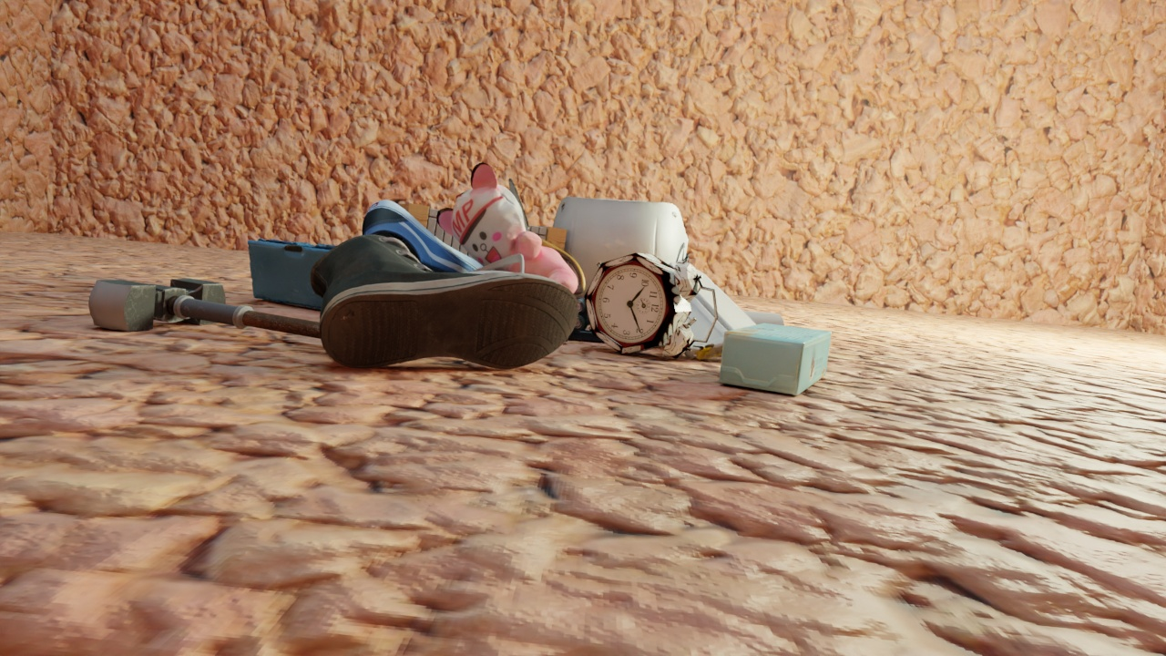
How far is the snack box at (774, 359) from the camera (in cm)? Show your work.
Endpoints: (721, 352), (827, 366)
Actual span: about 10.6 cm
Span in the image = sqrt((827 - 721)^2 + (366 - 352)^2) = 107 px
Focal length: about 840 px
Depth = focal length * actual span / span in the image = 840 * 10.6 / 107 = 83.2 cm
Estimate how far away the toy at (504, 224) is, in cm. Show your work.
Endpoints: (470, 178), (579, 288)
Actual span: about 21.2 cm
Span in the image = sqrt((579 - 470)^2 + (288 - 178)^2) = 155 px
Depth = focal length * actual span / span in the image = 840 * 21.2 / 155 = 114.9 cm
